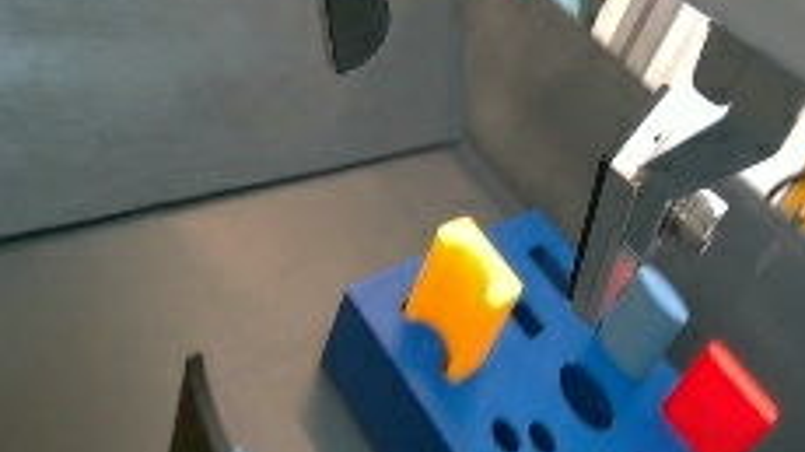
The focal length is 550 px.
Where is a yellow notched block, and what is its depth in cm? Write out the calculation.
Pixel: (463, 292)
Endpoints: (421, 278), (501, 320)
Apparent size = √((501 - 421)² + (320 - 278)²) = 90 px
Actual size ≈ 5.2 cm
Depth = focal length × actual size / apparent size = 550 × 5.2 / 90 = 31.8 cm
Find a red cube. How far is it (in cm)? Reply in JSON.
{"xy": [719, 411], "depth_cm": 36.6}
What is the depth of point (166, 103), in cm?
36.1
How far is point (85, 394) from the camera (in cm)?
26.8
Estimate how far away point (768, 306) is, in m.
0.479
